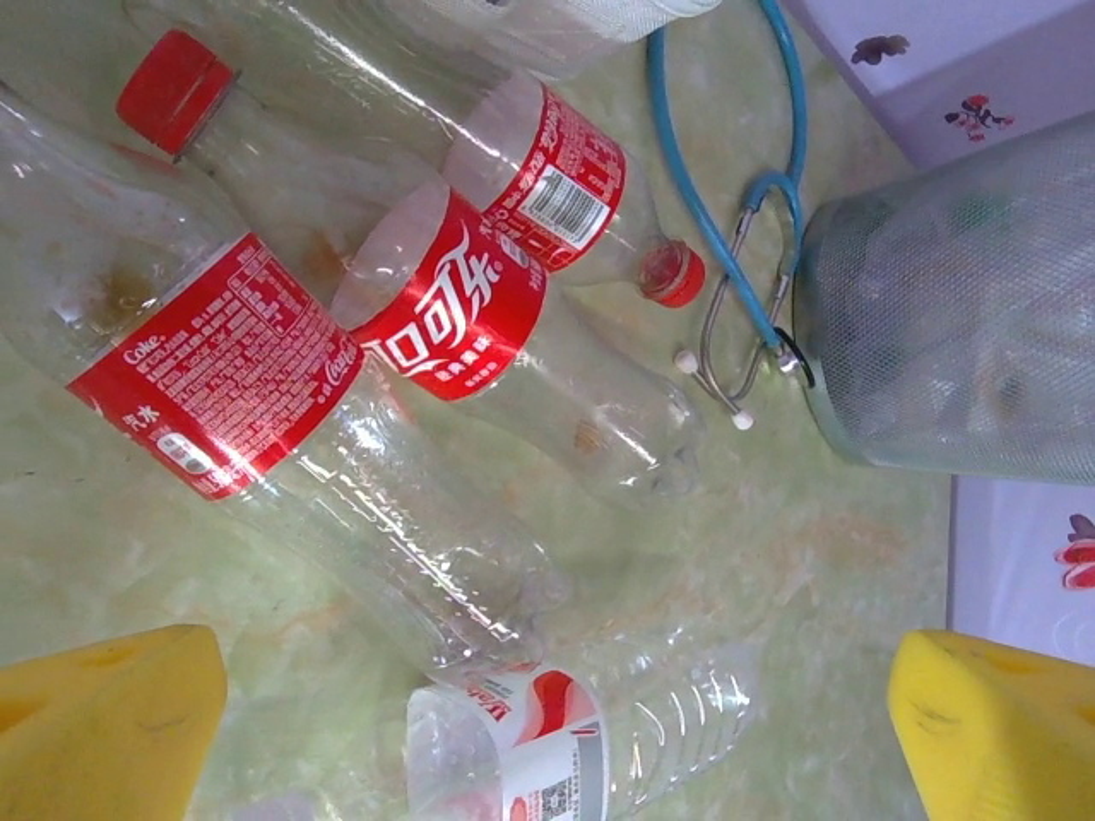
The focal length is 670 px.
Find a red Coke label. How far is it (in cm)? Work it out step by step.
Location: (236, 368)
Edges: (146, 449), (309, 298)
Span in pixels = √((309 − 146)² + (449 − 298)²) = 222 px
Physical span ≈ 5.5 cm
Distance from the camera = focal length × physical span / span in pixels = 670 × 5.5 / 222 = 16.6 cm
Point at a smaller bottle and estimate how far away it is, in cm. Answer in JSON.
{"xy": [565, 192], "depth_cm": 24.4}
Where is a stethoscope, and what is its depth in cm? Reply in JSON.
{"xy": [777, 346], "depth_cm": 42.5}
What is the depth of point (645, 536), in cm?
35.3
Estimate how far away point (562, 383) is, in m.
0.247
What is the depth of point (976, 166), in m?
0.414
